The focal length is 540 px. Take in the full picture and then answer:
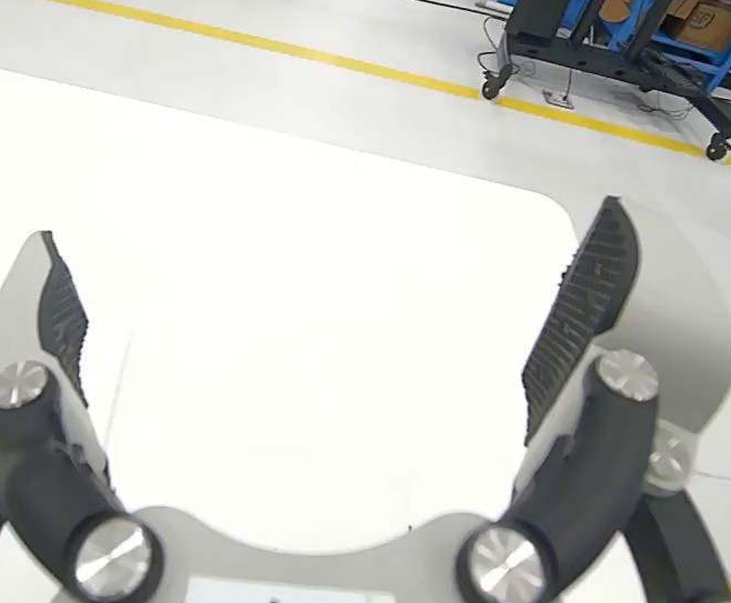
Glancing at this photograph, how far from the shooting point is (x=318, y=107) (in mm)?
1859

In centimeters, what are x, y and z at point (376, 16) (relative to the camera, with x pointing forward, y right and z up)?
(239.9, 8.1, 137.4)

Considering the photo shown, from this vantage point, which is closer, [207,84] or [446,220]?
[446,220]

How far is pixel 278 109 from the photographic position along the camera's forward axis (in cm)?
180.3

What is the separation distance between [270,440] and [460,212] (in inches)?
10.82

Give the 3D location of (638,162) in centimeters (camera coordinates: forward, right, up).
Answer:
(200.8, 100.2, 51.2)

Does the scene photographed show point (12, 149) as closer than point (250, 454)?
No

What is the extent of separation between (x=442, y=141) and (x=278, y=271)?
160.5 centimetres

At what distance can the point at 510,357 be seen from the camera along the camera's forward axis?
405 mm

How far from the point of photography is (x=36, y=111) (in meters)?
0.47

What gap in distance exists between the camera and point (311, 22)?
224.2cm

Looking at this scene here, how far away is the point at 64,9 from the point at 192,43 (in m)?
0.63

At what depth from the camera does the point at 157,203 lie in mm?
427

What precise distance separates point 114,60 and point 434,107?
4.087 ft

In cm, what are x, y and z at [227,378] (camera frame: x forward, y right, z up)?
(34.5, -8.7, -4.9)

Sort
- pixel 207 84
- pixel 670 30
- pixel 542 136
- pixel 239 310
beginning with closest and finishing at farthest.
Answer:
pixel 239 310
pixel 207 84
pixel 542 136
pixel 670 30

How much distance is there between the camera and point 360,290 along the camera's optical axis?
414 mm

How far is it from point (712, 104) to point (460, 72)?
3.139 ft

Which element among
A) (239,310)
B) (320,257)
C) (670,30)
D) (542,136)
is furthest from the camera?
(670,30)

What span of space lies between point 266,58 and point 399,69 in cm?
55.7

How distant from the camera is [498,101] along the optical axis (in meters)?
2.14

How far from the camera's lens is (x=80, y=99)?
0.49m

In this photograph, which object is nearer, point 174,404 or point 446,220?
point 174,404
